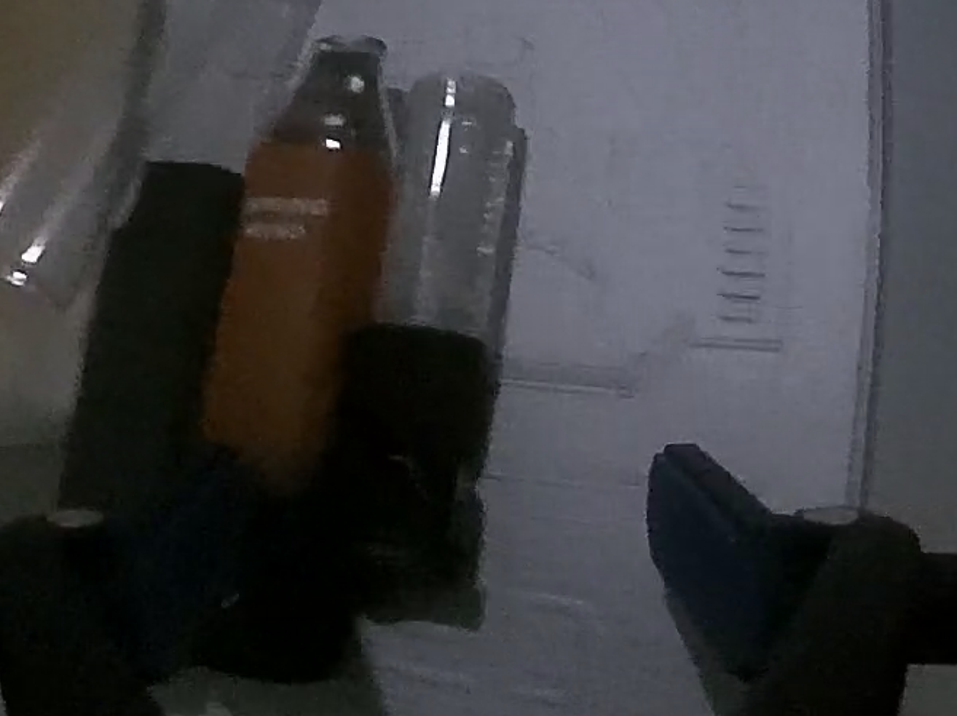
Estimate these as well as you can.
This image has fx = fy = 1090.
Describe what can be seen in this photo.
Several containers are grouped together on the left, including a bottle-shaped one with faint lettering and a clear cylindrical one with a dark lower part. They are on or against a pale surface with faint printed lines. Two gripper fingers reach in from the lower corners.
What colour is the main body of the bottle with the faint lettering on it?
Orange-brown
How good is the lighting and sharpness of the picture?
Very dim, grainy and blurry
Is the width of the brown bottle at x=310, y=267 above 0.01 m? Return a boolean.
true
